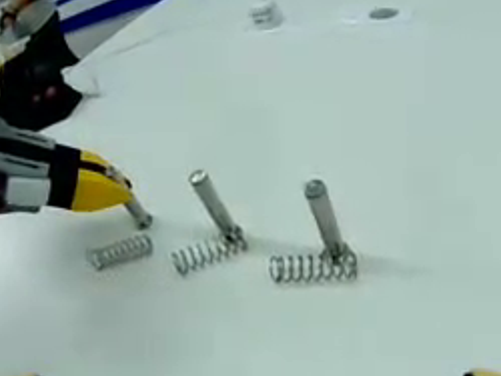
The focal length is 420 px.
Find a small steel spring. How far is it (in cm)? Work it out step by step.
Pixel: (197, 257)
Opposite edges: (176, 264), (245, 238)
Size in the image = √((245 - 176)² + (264 - 238)²) = 74 px
Real size ≈ 5.1 cm
Distance from the camera = focal length × real size / size in the image = 420 × 5.1 / 74 = 28.9 cm
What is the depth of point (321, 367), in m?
0.199
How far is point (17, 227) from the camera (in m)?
0.419
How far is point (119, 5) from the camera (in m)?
3.122
